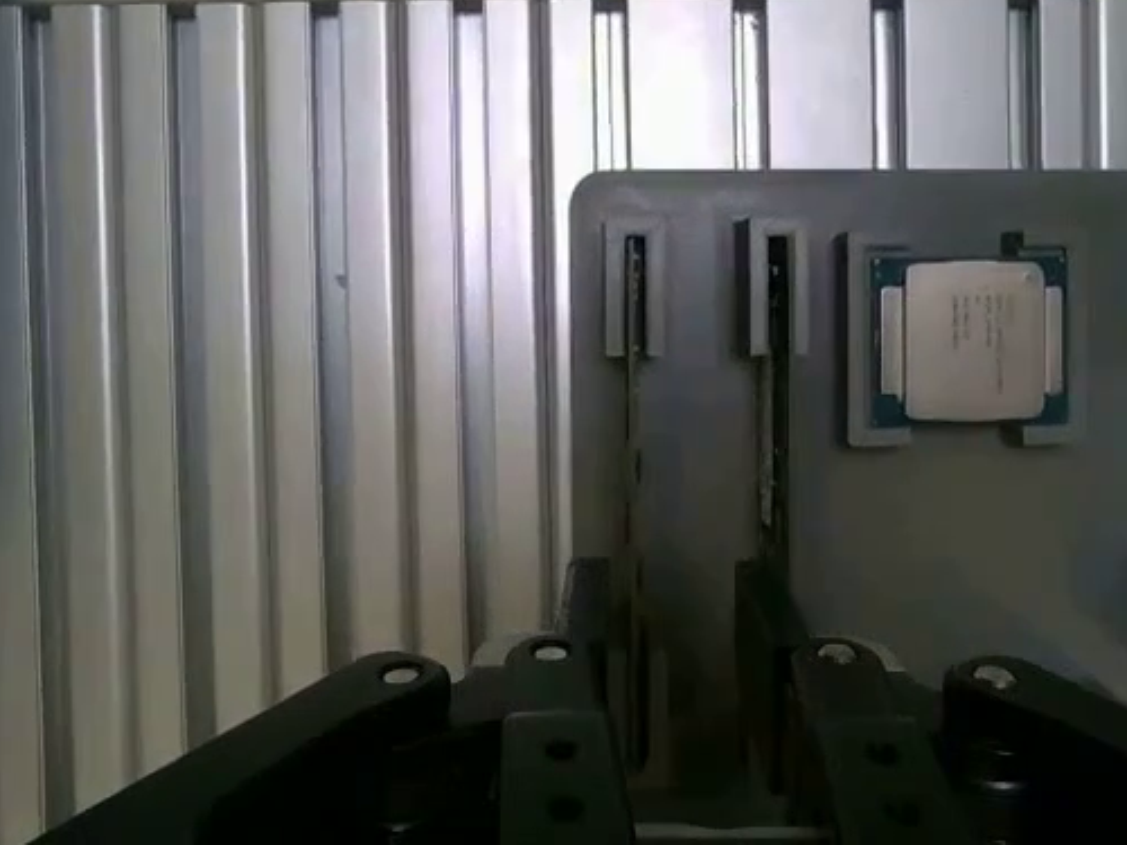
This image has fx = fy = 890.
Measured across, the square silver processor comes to 1.9 in.
